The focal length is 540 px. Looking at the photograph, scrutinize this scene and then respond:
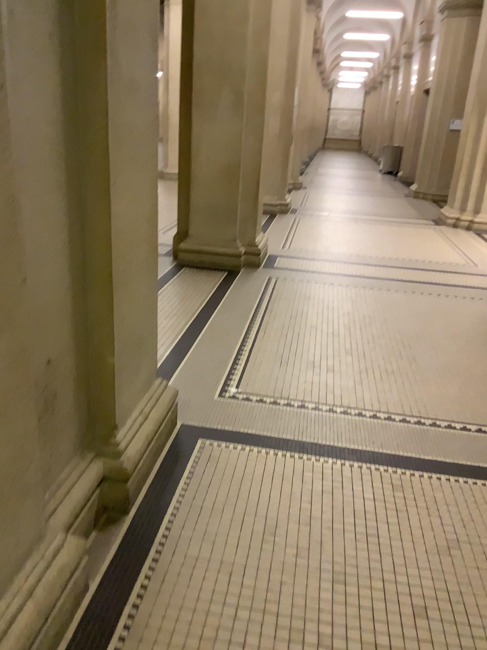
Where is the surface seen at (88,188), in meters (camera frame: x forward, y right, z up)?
(1.80, -0.51, 0.43)

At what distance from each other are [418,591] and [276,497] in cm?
65

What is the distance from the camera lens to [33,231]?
1.46m

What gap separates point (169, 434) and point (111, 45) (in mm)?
1739

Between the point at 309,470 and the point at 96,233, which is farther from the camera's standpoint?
the point at 309,470

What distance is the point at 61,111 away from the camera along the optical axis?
161cm

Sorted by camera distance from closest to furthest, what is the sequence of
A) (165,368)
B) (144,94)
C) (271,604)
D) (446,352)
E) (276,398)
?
(271,604)
(144,94)
(276,398)
(165,368)
(446,352)

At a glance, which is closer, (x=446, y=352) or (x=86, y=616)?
(x=86, y=616)

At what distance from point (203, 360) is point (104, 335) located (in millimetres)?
1569

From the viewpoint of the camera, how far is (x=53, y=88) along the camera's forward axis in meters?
1.54

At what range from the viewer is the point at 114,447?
216 centimetres

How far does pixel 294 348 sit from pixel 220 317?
2.46ft

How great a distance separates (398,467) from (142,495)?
3.93ft

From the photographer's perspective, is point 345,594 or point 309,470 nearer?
point 345,594

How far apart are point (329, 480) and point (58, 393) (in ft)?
4.20

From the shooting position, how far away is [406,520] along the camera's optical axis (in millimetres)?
2199

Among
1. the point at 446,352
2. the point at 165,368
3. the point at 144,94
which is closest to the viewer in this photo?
the point at 144,94

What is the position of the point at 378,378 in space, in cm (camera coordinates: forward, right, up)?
(344, 87, -39)

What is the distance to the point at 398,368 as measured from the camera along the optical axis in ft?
11.8

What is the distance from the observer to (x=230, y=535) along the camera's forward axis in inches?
80.7

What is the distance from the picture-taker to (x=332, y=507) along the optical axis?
224 centimetres

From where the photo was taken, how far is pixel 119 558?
190 cm

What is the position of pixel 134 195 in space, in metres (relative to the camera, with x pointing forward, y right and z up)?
(2.07, -0.42, 0.47)
